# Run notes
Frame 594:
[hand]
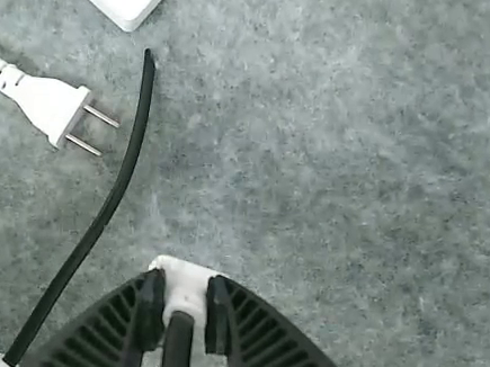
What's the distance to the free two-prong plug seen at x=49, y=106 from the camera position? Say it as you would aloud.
nineteen centimetres
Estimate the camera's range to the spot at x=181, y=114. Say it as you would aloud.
twenty centimetres
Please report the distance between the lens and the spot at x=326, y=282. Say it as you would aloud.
twenty centimetres
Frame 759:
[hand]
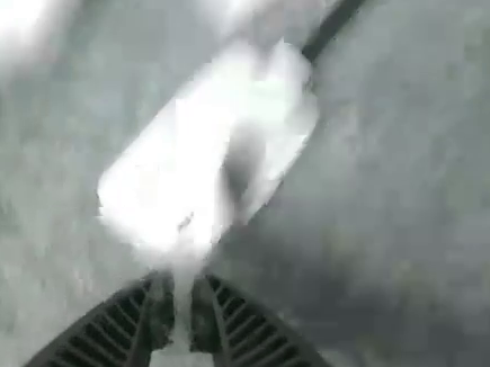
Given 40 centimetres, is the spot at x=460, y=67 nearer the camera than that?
yes
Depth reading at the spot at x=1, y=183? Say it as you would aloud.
fourteen centimetres
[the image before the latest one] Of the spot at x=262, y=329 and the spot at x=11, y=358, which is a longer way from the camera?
the spot at x=11, y=358
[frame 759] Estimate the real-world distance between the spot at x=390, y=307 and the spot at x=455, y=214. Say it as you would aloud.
three centimetres
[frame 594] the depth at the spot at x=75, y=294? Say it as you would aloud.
nineteen centimetres
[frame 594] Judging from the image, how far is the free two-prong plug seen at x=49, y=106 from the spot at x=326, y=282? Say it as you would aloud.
twelve centimetres
